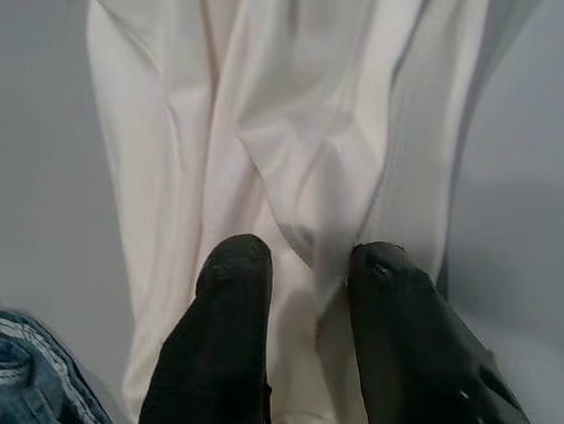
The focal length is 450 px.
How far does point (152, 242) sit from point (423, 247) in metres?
0.10

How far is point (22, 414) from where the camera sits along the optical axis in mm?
212

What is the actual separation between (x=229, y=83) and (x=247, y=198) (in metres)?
0.04

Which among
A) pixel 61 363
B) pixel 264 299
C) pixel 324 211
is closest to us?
pixel 264 299

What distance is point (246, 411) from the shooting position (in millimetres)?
61

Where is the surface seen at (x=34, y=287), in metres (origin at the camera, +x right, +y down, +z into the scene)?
(-0.156, 0.048, 0.275)

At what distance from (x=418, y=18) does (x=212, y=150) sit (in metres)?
0.07

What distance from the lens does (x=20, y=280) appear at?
0.29 metres

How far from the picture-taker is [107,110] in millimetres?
182

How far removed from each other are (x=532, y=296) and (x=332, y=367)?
49mm

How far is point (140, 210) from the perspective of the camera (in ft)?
0.57

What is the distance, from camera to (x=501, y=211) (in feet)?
0.36

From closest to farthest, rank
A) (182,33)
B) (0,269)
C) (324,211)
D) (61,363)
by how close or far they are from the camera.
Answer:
1. (324,211)
2. (182,33)
3. (61,363)
4. (0,269)

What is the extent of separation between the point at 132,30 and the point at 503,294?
0.487 ft

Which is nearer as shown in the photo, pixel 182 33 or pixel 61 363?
pixel 182 33

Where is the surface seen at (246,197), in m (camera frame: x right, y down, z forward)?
(-0.010, -0.004, 0.128)

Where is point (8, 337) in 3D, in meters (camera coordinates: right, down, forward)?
(-0.170, 0.078, 0.269)

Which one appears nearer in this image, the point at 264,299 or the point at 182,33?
the point at 264,299

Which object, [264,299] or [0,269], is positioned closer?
[264,299]

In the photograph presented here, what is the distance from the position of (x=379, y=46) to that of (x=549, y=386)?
90 mm

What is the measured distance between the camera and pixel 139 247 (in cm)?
17.4

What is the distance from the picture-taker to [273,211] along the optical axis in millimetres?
115

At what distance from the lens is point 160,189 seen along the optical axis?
0.541ft
